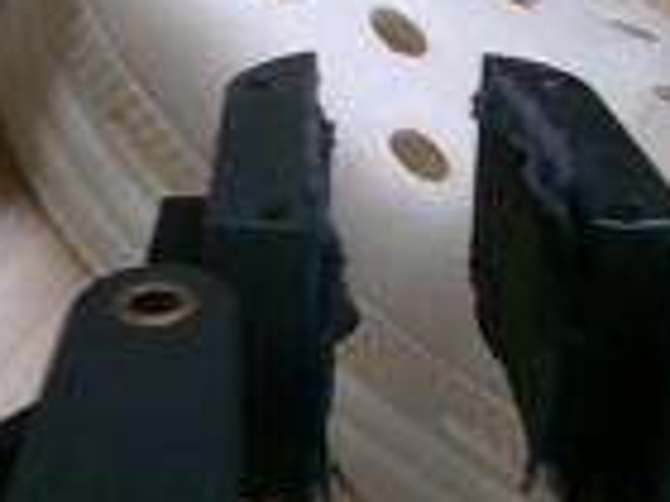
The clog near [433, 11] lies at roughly 6 in from the camera.
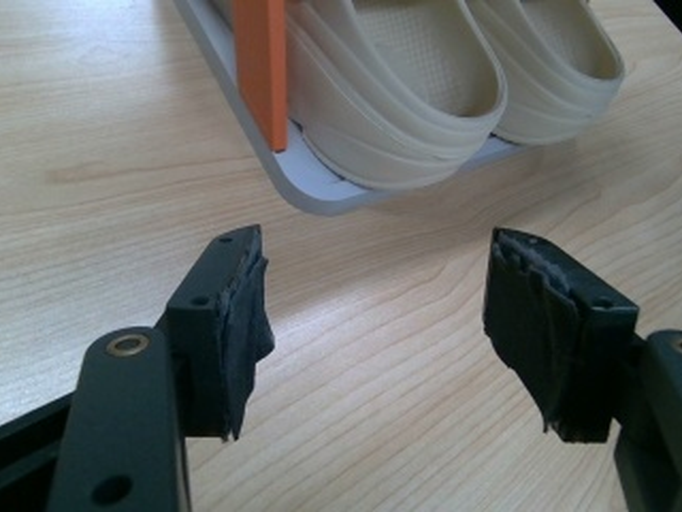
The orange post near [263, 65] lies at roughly 7 in from the camera.
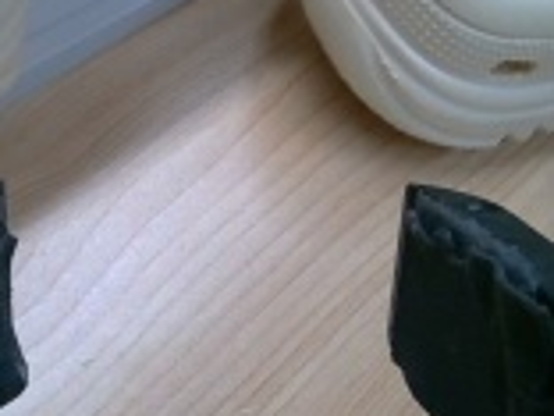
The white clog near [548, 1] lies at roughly 10 in from the camera.
